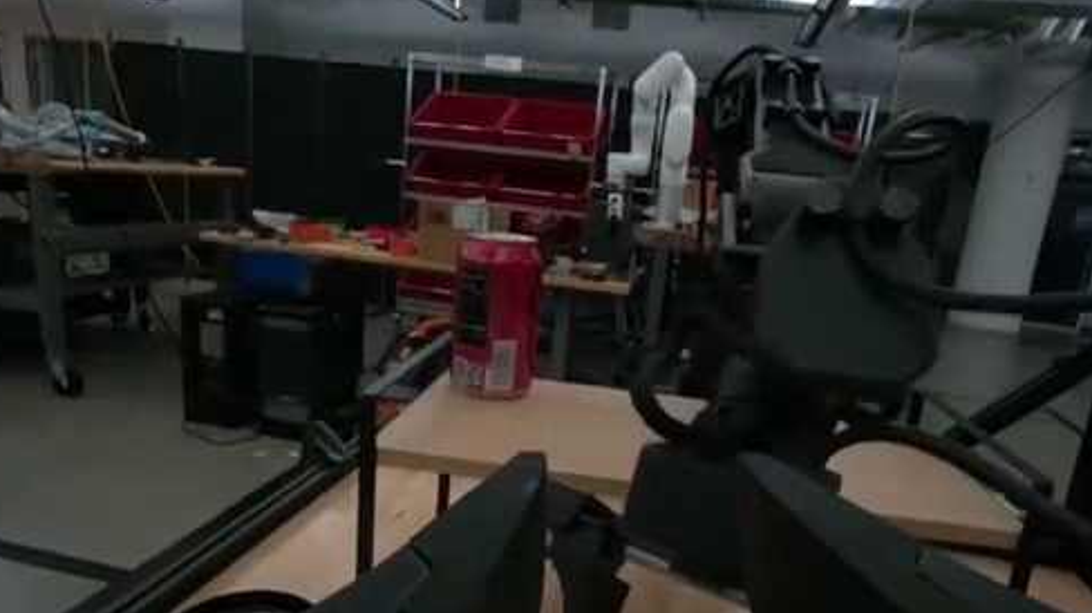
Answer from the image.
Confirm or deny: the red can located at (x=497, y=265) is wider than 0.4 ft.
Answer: no
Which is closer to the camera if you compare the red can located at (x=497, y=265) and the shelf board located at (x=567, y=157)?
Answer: the red can
